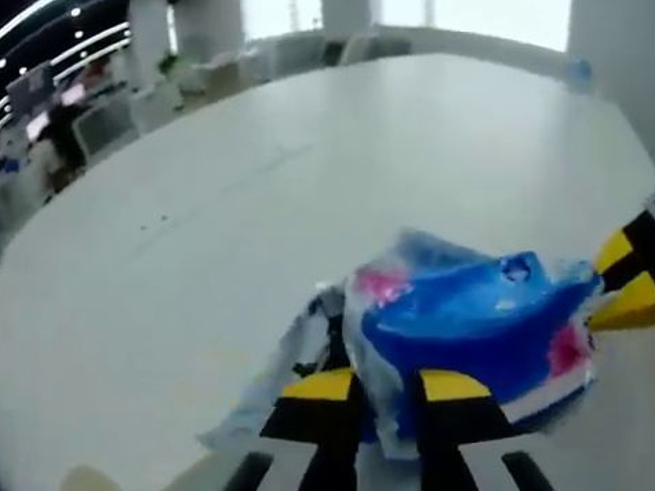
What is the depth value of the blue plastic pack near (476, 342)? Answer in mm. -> Around 100 millimetres
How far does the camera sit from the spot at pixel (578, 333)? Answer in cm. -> Around 10.7 centimetres
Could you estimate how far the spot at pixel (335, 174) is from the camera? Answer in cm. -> Around 34.8 centimetres
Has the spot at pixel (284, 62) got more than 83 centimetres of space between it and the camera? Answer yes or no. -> Yes
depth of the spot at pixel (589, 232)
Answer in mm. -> Around 217 millimetres
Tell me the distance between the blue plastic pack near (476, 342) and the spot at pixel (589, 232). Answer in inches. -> Around 9.9 inches
